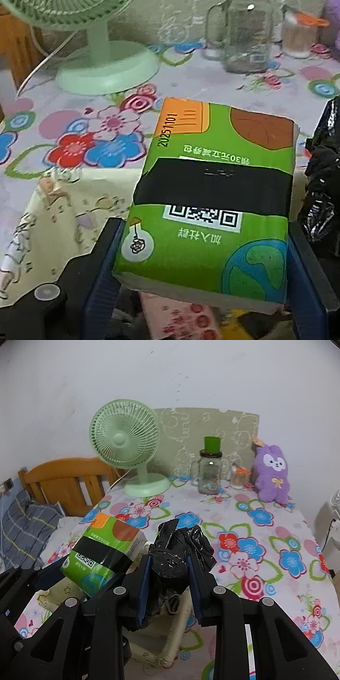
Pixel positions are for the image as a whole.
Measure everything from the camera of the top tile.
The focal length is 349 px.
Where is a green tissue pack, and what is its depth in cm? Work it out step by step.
Position in the image: (214, 188)
Edge pixels: (134, 190), (288, 220)
Apparent size = √((288 - 134)² + (220 - 190)²) = 157 px
Actual size ≈ 5.1 cm
Distance = focal length · actual size / apparent size = 349 · 5.1 / 157 = 11.3 cm
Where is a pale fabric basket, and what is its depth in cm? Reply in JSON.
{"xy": [62, 205], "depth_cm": 22.7}
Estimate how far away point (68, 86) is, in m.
0.513
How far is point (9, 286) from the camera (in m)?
0.157
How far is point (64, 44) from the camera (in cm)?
62.9
